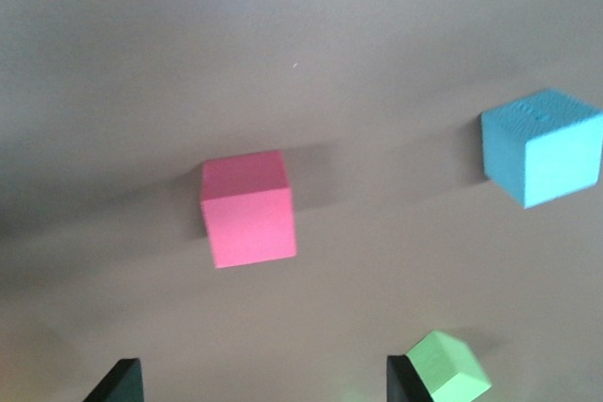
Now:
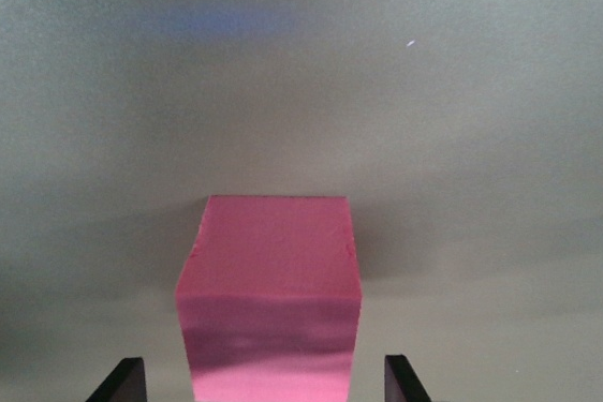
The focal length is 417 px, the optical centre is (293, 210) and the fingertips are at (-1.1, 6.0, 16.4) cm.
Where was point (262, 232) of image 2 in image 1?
[237, 171]
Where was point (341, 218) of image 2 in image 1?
[277, 159]
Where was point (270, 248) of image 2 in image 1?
[243, 176]
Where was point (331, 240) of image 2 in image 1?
[273, 169]
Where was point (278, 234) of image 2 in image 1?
[246, 170]
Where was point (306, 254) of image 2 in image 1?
[262, 175]
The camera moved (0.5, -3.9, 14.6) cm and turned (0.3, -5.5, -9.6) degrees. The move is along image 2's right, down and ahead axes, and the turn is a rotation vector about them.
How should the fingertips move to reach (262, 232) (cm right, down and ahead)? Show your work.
Match in image 1: (237, 171)
Lens distortion: small
Corrected for the turn = (237, 171) rotated by (-0.3, 5.5, 9.6) degrees = (284, 168)
Shift in y = 168 - 232 = -64 px
Pixels from centre = 168 - 210 = -42 px
Depth = (focal length * move down - pixels from centre * move ahead) / shift = (417 * (-3.9) - (-42) * 14.6) / (-64) = (-1626.3 - (-613.2)) / (-64) = -1013.1 / (-64) = 15.8 cm
Right of the camera = (x - centre x) * depth / focal length = (262 - 293) * 15.8 / 417 = -1.2 cm
Down from the camera = (y - centre y) * depth / focal length = (232 - 210) * 15.8 / 417 = 0.8 cm
Offset = (right, down, depth) - fingertips = (-1.2, 0.8, 15.8) - (-1.1, 6.0, 16.4) = (-0.1, -5.2, -0.6) cm
Between the fingers? no
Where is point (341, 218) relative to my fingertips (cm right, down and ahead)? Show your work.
Match in image 1: (277, 159)
Lens distortion: small
Corrected for the turn = (277, 159) rotated by (-0.3, 5.5, 9.6) degrees = (325, 163)
Shift in y = 163 - 218 = -55 px
Pixels from centre = 163 - 210 = -47 px
Depth = (focal length * move down - pixels from centre * move ahead) / shift = (417 * (-3.9) - (-47) * 14.6) / (-55) = (-1626.3 - (-686.2)) / (-55) = -940.1 / (-55) = 17.1 cm
Right of the camera = (x - centre x) * depth / focal length = (341 - 293) * 17.1 / 417 = 2.0 cm
Down from the camera = (y - centre y) * depth / focal length = (218 - 210) * 17.1 / 417 = 0.3 cm
Offset = (right, down, depth) - fingertips = (2.0, 0.3, 17.1) - (-1.1, 6.0, 16.4) = (3.1, -5.7, 0.7) cm
Between the fingers? no
